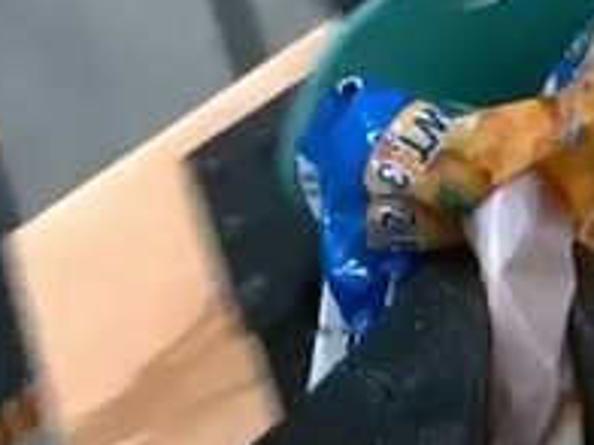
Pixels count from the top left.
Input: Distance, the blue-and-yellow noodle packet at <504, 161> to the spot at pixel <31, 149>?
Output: roughly 169.9 centimetres
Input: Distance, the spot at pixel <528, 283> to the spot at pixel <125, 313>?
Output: roughly 27.1 centimetres
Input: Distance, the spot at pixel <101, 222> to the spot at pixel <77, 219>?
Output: roughly 1.4 centimetres
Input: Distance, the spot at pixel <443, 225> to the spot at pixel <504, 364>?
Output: roughly 1.9 centimetres
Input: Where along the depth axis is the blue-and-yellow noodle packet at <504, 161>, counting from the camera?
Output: roughly 9.6 centimetres
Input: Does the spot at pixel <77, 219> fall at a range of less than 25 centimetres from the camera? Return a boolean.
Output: false
